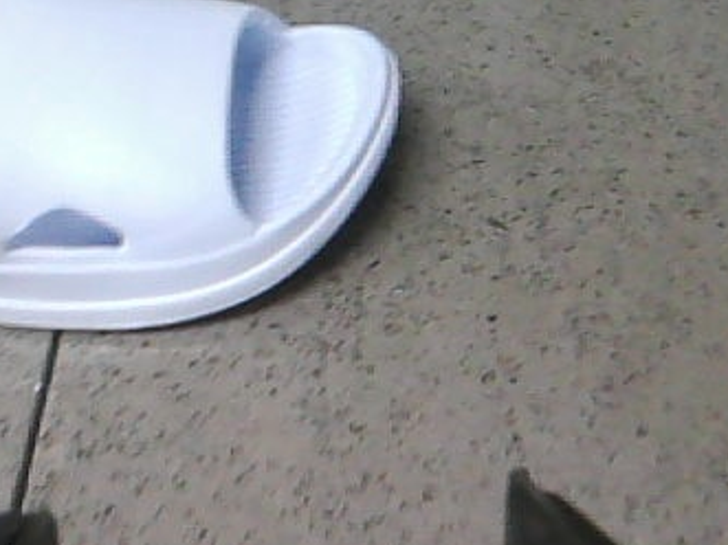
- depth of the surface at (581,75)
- approx. 14.3 in
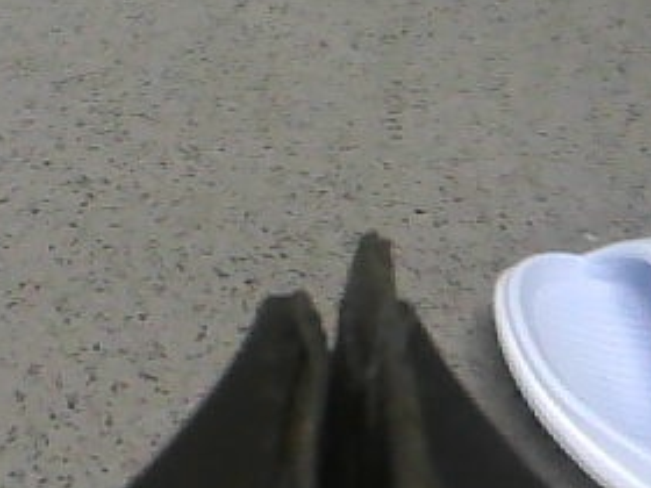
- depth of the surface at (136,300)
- approx. 15.2 in
